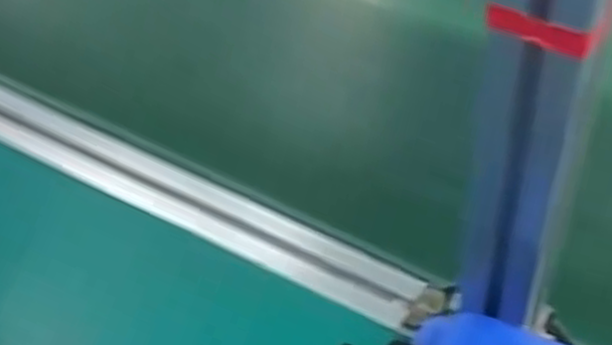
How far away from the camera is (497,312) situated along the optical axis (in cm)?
40.5

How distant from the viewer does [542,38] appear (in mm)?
271

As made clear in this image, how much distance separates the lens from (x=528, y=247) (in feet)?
1.184

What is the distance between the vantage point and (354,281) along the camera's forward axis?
574 mm

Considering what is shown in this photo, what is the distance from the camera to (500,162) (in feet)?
1.076

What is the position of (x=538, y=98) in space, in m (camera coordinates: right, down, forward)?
(0.089, -0.028, 0.294)

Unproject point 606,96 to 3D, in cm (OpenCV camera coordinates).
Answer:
(29.5, -7.6, 74.9)

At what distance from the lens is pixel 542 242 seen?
356 mm

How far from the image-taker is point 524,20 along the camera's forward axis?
26.9 cm

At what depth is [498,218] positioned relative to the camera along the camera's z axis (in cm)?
35.4

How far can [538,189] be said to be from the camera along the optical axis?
329 mm
